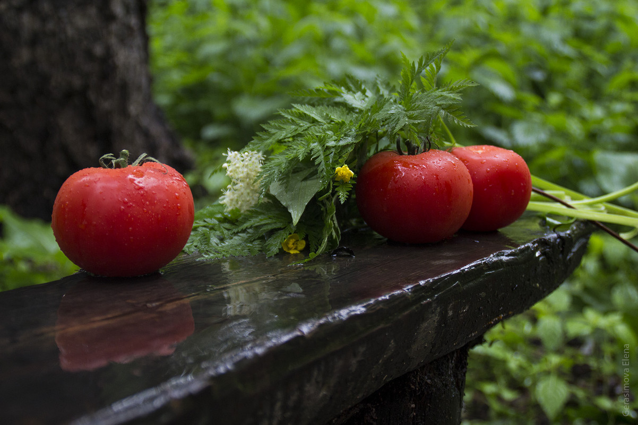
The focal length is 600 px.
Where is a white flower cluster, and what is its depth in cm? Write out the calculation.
Pixel: (242, 179)
Edge pixels: (237, 207), (247, 151)
Apparent size = √((247 − 237)² + (207 − 151)²) = 57 px
Real size ≈ 3.7 cm
Depth = focal length × real size ÷ apparent size = 600 × 3.7 ÷ 57 = 38.9 cm
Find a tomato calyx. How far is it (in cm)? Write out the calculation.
Pixel: (123, 160)
Edge pixels: (100, 161), (160, 162)
Apparent size = √((160 − 100)² + (162 − 161)²) = 60 px
Real size ≈ 3.4 cm
Depth = focal length × real size ÷ apparent size = 600 × 3.4 ÷ 60 = 34.0 cm
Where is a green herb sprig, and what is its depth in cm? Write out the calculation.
Pixel: (326, 150)
Edge pixels: (201, 252), (448, 49)
Apparent size = √((448 − 201)² + (252 − 49)²) = 320 px
Real size ≈ 20.2 cm
Depth = focal length × real size ÷ apparent size = 600 × 20.2 ÷ 320 = 37.9 cm
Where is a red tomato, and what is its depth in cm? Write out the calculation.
Pixel: (123, 218)
Edge pixels: (52, 227), (194, 209)
Apparent size = √((194 − 52)² + (227 − 209)²) = 143 px
Real size ≈ 7.6 cm
Depth = focal length × real size ÷ apparent size = 600 × 7.6 ÷ 143 = 31.9 cm
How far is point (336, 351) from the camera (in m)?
0.259
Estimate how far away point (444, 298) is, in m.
0.313
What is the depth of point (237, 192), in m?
0.389
